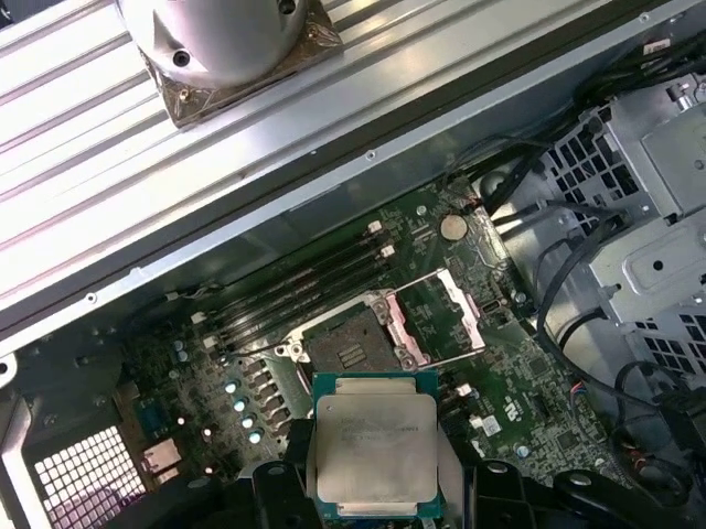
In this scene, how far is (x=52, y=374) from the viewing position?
0.747 feet

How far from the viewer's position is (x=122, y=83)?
38.4cm

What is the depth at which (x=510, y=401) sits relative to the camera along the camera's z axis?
32.9cm

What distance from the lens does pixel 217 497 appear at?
0.104 m

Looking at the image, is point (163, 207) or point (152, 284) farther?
point (163, 207)

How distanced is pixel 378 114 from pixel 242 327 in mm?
207

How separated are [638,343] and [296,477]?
34.0 cm

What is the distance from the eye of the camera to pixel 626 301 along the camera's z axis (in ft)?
0.828

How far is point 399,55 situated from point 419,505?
1.137ft

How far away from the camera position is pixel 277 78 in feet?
1.217

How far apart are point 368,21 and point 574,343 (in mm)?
320

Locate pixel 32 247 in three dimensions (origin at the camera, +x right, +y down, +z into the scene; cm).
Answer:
(-27.0, -1.9, 36.7)

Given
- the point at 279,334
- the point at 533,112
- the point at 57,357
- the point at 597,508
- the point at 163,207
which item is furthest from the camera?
the point at 163,207

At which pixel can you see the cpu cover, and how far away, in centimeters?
(448, 319), 33.5 centimeters

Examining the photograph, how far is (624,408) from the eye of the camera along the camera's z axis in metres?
0.320

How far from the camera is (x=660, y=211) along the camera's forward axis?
25.7 cm

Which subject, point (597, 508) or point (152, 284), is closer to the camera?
point (597, 508)

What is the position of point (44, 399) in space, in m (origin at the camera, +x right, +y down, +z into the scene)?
(-0.155, 0.066, 0.220)
